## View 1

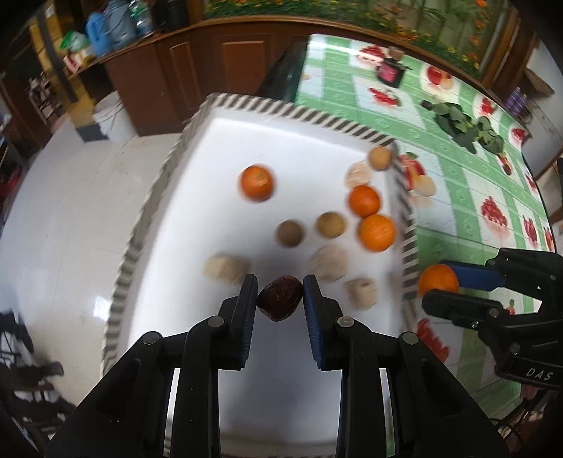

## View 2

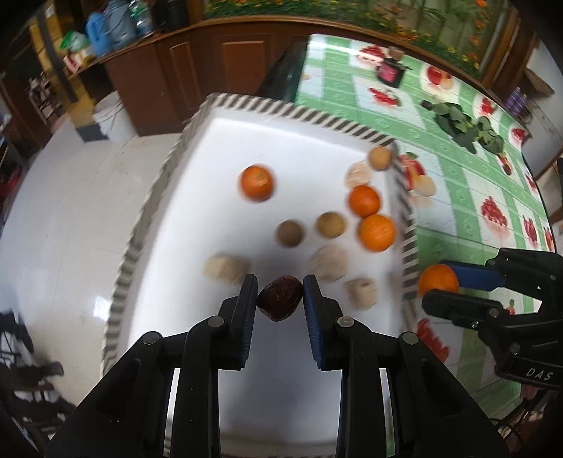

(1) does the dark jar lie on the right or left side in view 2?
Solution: Right.
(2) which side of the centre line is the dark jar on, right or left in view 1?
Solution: Right.
